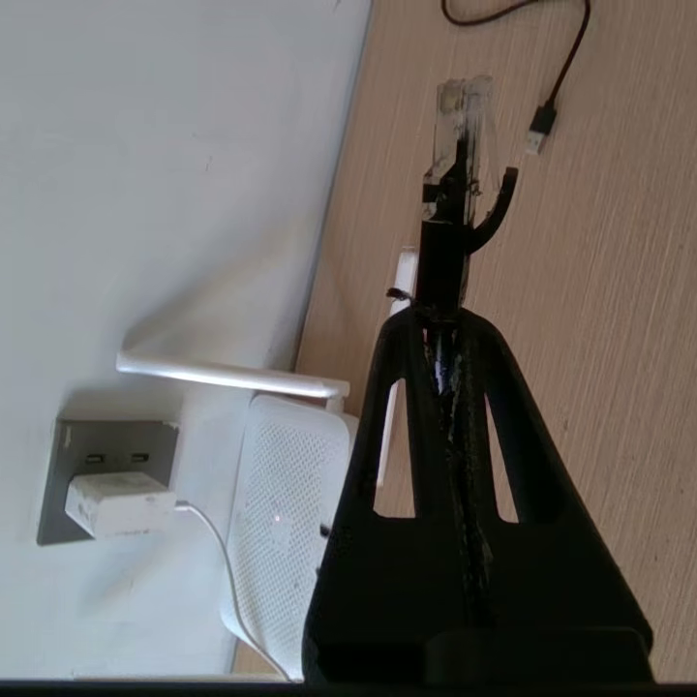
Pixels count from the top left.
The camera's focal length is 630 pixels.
Q1. Listing them right to left as the camera sees them, which should I name first, the dark grey wall socket near 54,483 or the router near 283,523?
A1. The router

Q2. Drag the antenna near 219,375 horizontally toward the nearest side edge of the frame. Which of its sides is at the back, left or right?
A2. Right

Q3. If the hand sits mid-frame, which side of it, left or right, has more room to spare because of the white adapter near 118,504?
A3. Right

Q4. Which direction, right or left, is a sideways-moving arm going if it passes over the antenna near 219,375 before the dark grey wall socket near 54,483?
A4. Left

Q5. Which way would a fan aimed from the router near 283,523 at the white adapter near 118,504 push the air, right or left as seen by the camera?
A5. Left

